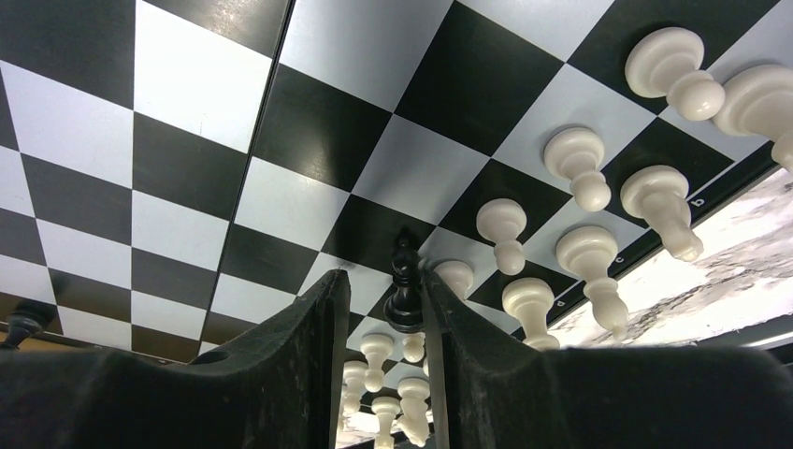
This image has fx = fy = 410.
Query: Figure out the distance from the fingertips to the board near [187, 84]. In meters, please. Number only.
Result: 0.087
